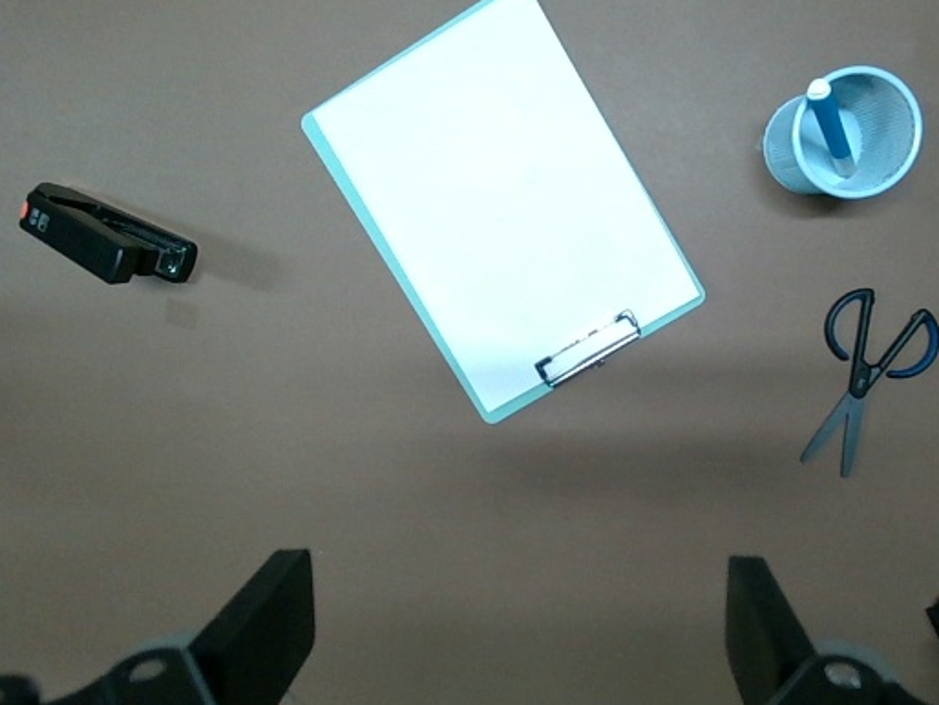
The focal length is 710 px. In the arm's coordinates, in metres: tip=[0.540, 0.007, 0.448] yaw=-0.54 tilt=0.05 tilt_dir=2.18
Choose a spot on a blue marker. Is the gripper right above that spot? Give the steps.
Blue marker: pixel (832, 128)
Spot straight below the gripper: (580, 336)
Offset right in the image ~ 0.186 m
Offset up in the image ~ 0.160 m
Image right, in the arm's axes = (cos(yaw), sin(yaw)) = (cos(-0.54), sin(-0.54)) = (0.858, -0.514)
Image up, in the arm's axes = (-sin(yaw), cos(yaw)) = (0.514, 0.858)
Move = offset right * image right + offset up * image up = 0.186 * (0.858, -0.514) + 0.160 * (0.514, 0.858) = (0.242, 0.042) m
Target = tip + move = (0.540, 0.007) + (0.242, 0.042) = (0.782, 0.049) m
Length of the move = sqrt(0.242**2 + 0.042**2) = 0.246 m
Lined up (within 0.02 m)? 0.246 >= 0.02, so no
